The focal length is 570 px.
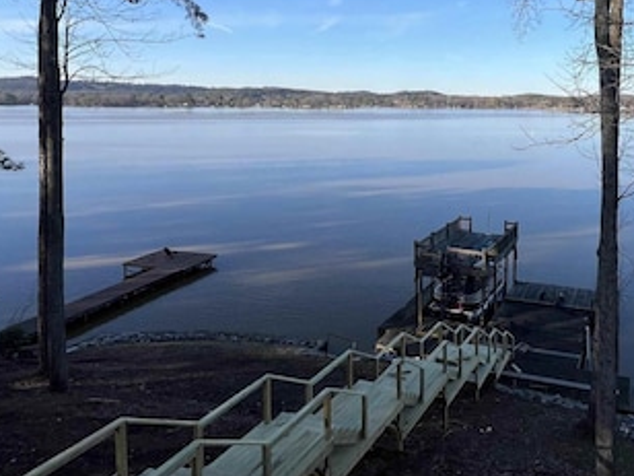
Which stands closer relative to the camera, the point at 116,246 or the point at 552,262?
the point at 552,262

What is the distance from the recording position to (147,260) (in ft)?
88.2

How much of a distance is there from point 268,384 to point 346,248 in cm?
2202

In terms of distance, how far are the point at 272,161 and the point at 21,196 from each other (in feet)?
87.7

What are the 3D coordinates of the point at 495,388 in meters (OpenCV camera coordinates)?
(3.86, 3.16, 12.22)

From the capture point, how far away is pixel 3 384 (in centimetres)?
1087

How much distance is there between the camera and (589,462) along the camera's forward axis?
27.7 ft

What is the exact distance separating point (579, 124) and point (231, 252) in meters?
24.8

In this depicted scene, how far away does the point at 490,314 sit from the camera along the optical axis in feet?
61.6

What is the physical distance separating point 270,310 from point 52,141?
1260 cm

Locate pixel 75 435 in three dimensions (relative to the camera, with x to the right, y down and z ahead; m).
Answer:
(-2.89, 2.38, 8.67)

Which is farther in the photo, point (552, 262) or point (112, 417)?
point (552, 262)

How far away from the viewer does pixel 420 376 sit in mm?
7872

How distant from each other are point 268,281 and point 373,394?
679 inches

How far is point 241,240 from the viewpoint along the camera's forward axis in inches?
1244

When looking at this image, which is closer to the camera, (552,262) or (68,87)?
(68,87)

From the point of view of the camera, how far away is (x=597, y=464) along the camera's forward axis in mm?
6631

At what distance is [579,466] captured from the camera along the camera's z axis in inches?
321

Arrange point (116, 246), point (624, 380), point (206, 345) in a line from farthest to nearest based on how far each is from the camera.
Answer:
point (116, 246)
point (206, 345)
point (624, 380)

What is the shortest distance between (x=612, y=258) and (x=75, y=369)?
36.4 feet

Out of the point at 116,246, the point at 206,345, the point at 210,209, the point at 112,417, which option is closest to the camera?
the point at 112,417

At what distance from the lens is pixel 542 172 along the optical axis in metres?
57.5

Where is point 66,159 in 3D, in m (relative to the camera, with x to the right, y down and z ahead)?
(-24.92, -8.86, 65.71)
